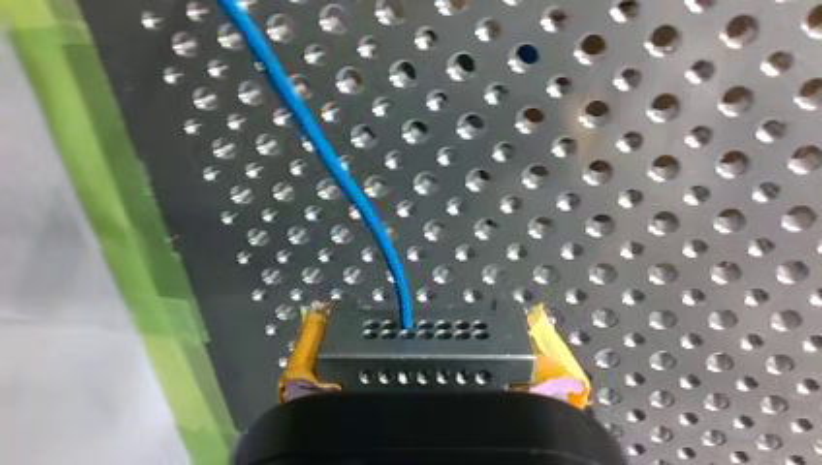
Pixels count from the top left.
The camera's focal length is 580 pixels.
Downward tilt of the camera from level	56°
